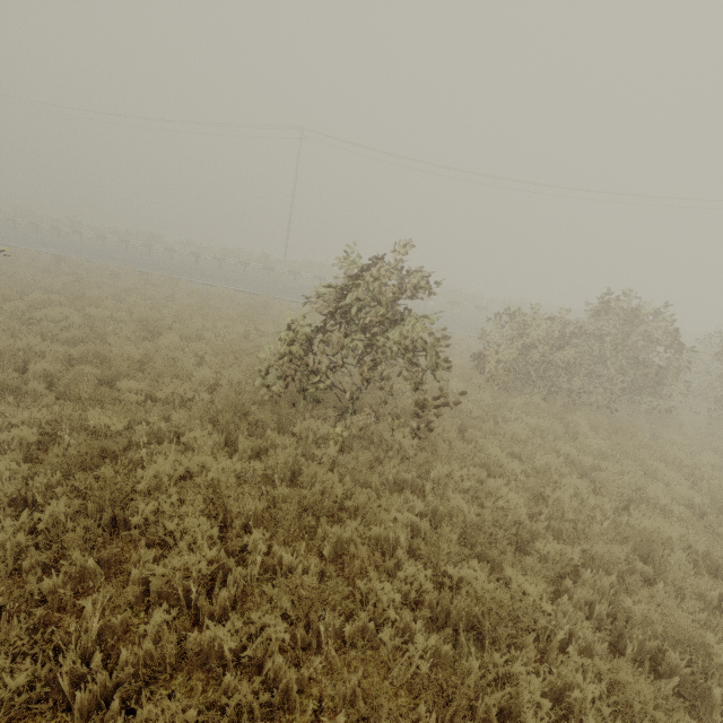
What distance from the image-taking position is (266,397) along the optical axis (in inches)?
277

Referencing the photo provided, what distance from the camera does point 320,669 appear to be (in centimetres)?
325

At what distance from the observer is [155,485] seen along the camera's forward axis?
4703mm

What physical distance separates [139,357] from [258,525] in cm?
563

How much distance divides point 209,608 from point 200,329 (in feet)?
32.0

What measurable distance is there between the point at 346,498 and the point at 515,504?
2494 mm

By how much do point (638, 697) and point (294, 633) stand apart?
10.1 ft

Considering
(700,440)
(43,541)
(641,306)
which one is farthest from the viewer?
(641,306)

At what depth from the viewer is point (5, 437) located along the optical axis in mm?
5156

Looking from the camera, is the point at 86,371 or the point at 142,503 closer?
the point at 142,503

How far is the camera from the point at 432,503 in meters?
5.52

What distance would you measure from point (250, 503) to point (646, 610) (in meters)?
4.62

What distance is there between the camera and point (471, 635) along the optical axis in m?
3.92

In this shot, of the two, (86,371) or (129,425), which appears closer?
(129,425)

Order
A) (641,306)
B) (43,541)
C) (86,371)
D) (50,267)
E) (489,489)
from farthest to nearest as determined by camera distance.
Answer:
(50,267) > (641,306) > (86,371) > (489,489) > (43,541)

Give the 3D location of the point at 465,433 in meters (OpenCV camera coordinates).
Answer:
(2.27, 1.56, 7.86)

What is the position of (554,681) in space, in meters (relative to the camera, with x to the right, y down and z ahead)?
(1.77, 2.94, 3.32)

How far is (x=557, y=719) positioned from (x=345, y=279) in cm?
736

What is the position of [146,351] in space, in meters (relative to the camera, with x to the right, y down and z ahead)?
(-5.18, -0.23, 8.70)

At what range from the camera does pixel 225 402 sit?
6680 mm

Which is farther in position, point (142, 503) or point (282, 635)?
point (142, 503)

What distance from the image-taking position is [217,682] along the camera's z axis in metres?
3.13

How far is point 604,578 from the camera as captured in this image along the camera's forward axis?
4410 mm
